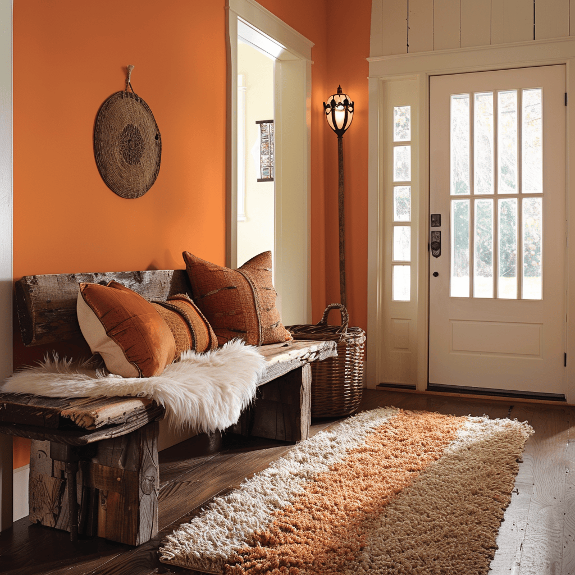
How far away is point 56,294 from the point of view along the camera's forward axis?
1.88 metres

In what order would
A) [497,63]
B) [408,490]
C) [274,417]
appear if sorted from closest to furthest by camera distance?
[408,490] < [274,417] < [497,63]

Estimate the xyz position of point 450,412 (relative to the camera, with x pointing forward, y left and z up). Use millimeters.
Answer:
(3236, -923, -709)

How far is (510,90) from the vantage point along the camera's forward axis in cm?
359

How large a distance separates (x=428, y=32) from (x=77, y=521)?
3.50 m

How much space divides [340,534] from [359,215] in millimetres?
2617

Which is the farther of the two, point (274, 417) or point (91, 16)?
point (274, 417)

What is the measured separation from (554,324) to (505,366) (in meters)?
0.40

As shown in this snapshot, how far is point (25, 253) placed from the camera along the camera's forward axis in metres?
1.87

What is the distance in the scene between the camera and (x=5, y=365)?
181 cm

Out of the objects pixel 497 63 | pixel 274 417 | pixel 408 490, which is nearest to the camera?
pixel 408 490

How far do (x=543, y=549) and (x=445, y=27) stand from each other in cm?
321

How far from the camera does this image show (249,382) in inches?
76.6

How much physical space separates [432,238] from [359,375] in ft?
3.76

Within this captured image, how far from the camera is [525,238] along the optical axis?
3.57 m

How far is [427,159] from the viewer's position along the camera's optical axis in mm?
3756

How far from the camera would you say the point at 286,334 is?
2.75m

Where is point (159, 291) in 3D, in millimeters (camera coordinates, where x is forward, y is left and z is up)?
(2357, 531, -17)

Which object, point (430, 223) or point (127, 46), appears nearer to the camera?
point (127, 46)

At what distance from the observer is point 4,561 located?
1.60 metres

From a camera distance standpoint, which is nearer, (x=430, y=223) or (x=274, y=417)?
(x=274, y=417)

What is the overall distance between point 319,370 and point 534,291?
5.01 ft

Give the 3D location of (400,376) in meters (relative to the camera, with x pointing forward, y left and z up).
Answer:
(3.93, -0.78, -0.61)
